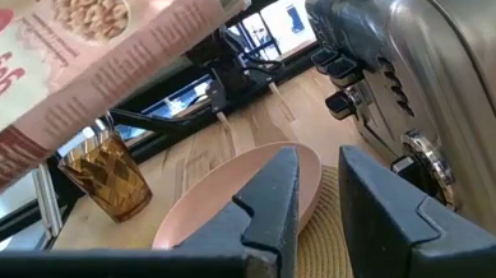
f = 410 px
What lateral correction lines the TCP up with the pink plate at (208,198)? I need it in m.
Roughly 0.092 metres left for the pink plate at (208,198).
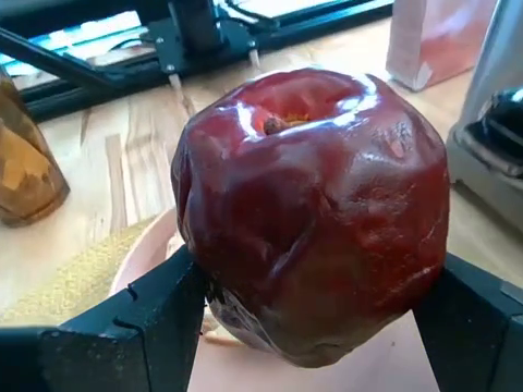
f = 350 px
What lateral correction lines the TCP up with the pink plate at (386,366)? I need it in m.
Roughly 0.047 metres right for the pink plate at (386,366).
